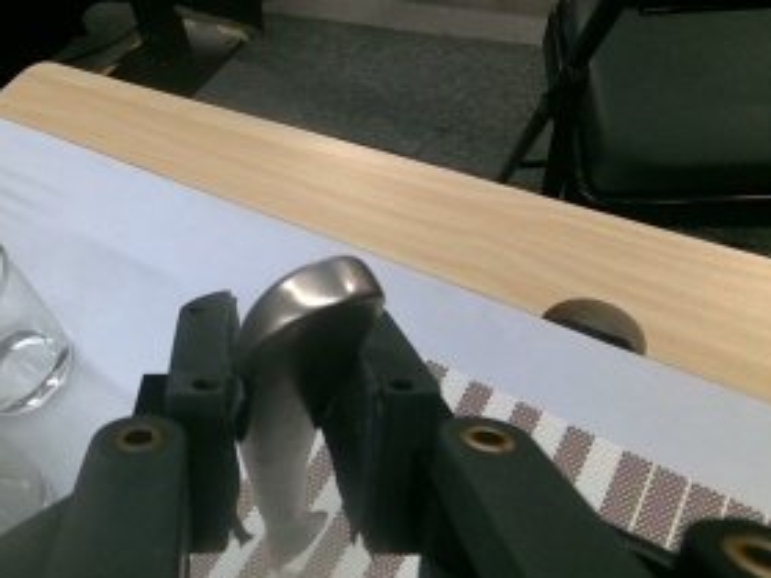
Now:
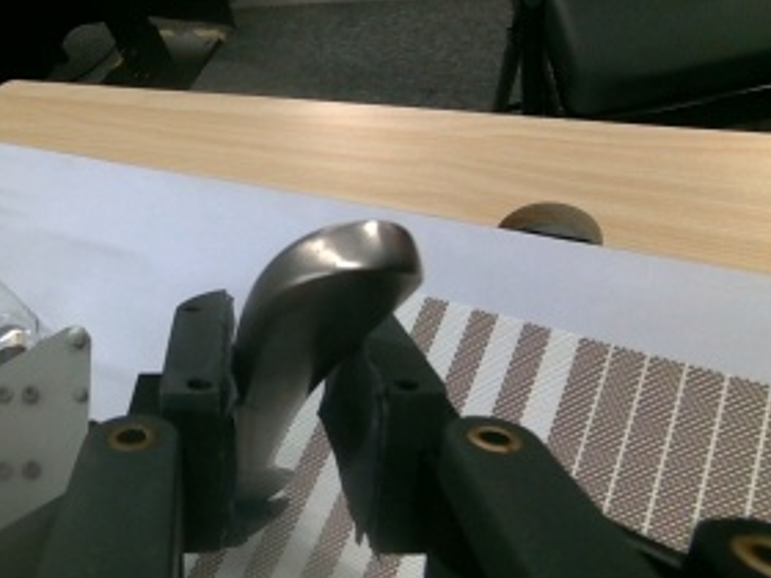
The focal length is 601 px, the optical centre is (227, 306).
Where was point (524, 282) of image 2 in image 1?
[568, 381]
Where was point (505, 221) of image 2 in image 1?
[550, 310]
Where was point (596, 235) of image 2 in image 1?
[638, 341]
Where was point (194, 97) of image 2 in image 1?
[240, 119]
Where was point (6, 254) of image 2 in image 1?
[30, 251]
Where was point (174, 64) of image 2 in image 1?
[193, 57]
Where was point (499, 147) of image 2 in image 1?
[549, 232]
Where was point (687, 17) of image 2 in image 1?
[713, 115]
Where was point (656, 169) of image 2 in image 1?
[702, 285]
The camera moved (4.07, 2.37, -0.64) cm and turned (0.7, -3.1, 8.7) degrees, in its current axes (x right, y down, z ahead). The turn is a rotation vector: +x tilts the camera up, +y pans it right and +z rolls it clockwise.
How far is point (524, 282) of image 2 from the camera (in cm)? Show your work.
Same point in image 1: (568, 381)
Lens distortion: small
Without the rotation = (568, 381) rotated by (-0.7, 3.1, -8.7) degrees = (621, 334)
Parallax in x = 621 - 524 = 97 px
Pixels from centre = 621 - 227 = 394 px
Depth = (focal length × move right - pixels from centre × move ahead) / parallax = (601 × 4.07 - 394 × (-0.64)) / 97 = (2446.07 - (-252.16)) / 97 = 2698.23 / 97 = 27.8 cm
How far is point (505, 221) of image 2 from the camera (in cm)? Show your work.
Same point in image 1: (550, 310)
Lens distortion: small
Without the rotation = (550, 310) rotated by (-0.7, 3.1, -8.7) degrees = (590, 265)
Parallax in x = 590 - 505 = 85 px
Pixels from centre = 590 - 227 = 363 px
Depth = (focal length × move right - pixels from centre × move ahead) / parallax = (601 × 4.07 - 363 × (-0.64)) / 85 = (2446.07 - (-232.32)) / 85 = 2678.39 / 85 = 31.5 cm
